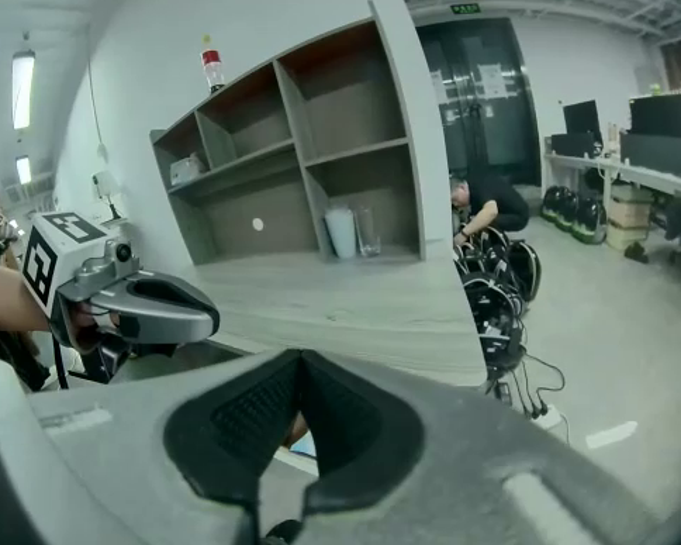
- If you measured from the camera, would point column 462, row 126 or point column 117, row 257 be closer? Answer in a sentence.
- For point column 462, row 126 versus point column 117, row 257, closer to the camera is point column 117, row 257.
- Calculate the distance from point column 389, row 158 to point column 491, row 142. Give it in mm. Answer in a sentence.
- The segment joining point column 389, row 158 and point column 491, row 142 has a length of 3055 mm.
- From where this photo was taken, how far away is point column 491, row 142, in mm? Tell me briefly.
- Point column 491, row 142 sits 2359 mm from the camera.
